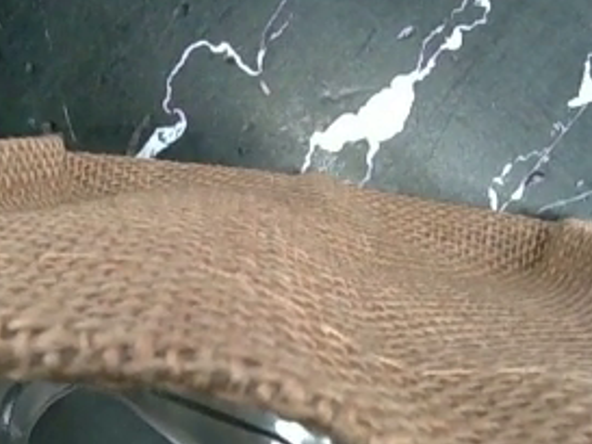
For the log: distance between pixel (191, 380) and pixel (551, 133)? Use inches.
6.6 inches.
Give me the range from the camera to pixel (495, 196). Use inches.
8.5 inches.
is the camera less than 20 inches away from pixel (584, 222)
Yep.
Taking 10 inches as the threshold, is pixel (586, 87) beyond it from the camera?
Nope.
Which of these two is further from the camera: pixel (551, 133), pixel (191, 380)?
Pixel (551, 133).
